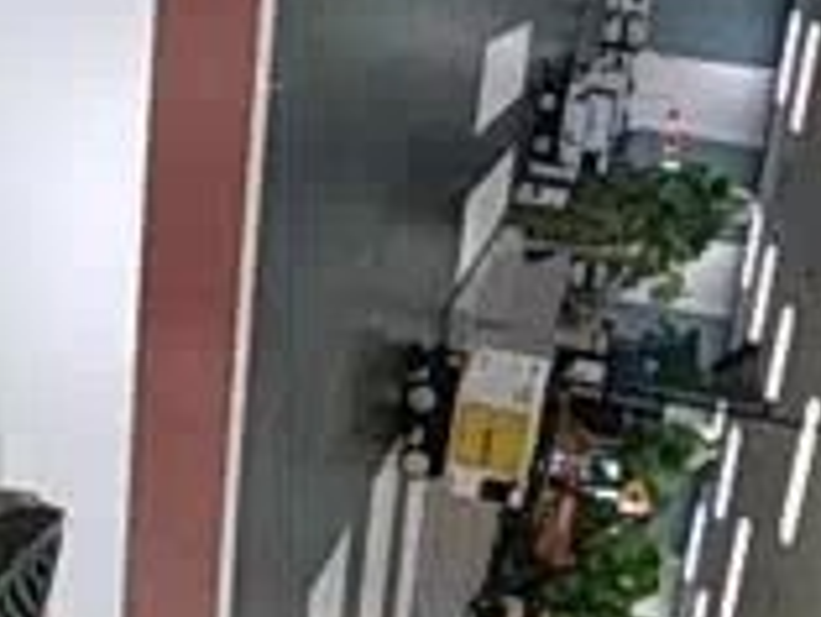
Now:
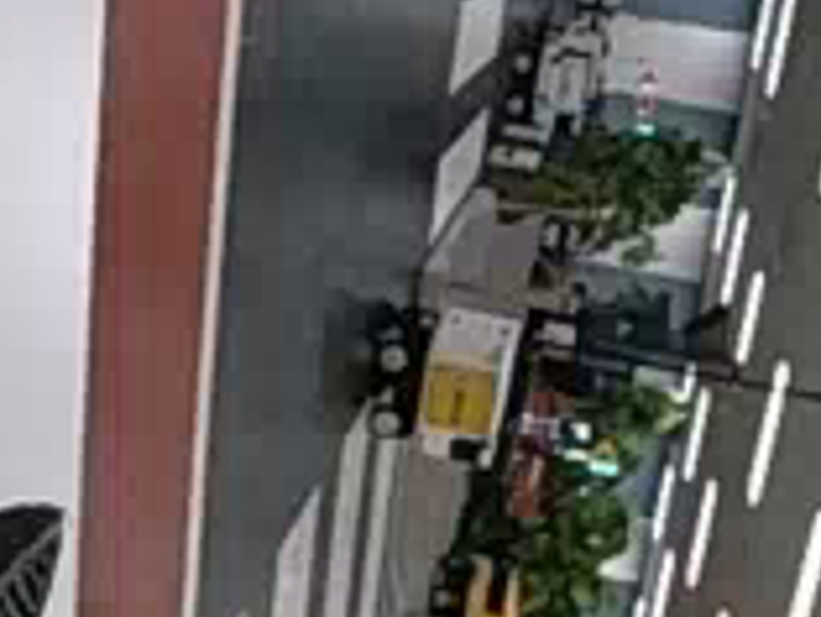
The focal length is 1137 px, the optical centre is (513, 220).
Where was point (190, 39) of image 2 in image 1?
[221, 85]
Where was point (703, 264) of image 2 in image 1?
[732, 300]
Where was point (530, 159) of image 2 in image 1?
[557, 197]
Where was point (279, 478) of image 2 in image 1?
[310, 519]
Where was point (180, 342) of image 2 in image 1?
[211, 385]
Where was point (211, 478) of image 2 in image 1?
[242, 520]
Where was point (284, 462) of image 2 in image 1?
[315, 503]
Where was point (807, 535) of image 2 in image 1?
out of view
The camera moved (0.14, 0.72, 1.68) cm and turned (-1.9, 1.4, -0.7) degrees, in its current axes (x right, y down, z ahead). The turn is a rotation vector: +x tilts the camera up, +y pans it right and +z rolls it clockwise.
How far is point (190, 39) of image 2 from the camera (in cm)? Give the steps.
Match in image 1: (221, 85)
Lens distortion: small
Without the rotation = (221, 85) rotated by (1.9, -1.4, 0.7) degrees = (192, 42)
Parallax in y = 42 − 39 = 3 px, too small to triangulate
Depth ≈ 284.7 cm
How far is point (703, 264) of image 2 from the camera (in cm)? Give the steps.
Match in image 1: (732, 300)
Lens distortion: small
Without the rotation = (732, 300) rotated by (1.9, -1.4, 0.7) degrees = (702, 264)
Parallax in x = 702 − 703 = -1 px, too small to triangulate
Depth ≈ 1355.9 cm
